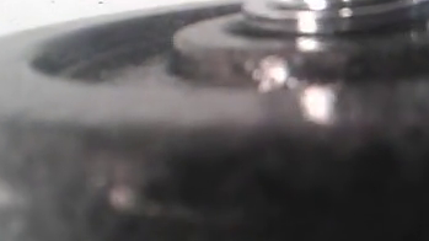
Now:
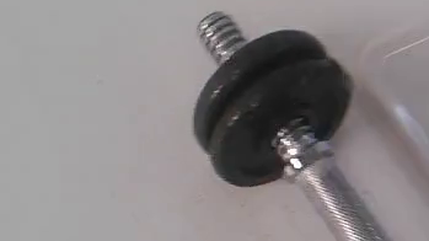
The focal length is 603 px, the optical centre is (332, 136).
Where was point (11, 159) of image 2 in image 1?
out of view
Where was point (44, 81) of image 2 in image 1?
out of view
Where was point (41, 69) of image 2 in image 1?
out of view
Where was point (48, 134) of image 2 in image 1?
out of view
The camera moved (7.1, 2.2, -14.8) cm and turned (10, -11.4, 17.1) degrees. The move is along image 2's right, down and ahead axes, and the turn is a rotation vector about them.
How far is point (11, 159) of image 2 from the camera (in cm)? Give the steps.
Same point in image 1: out of view, so can't triangulate
Estimated depth ≈ 36.3 cm
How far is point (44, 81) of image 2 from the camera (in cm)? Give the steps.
Same point in image 1: out of view, so can't triangulate
Estimated depth ≈ 39.0 cm
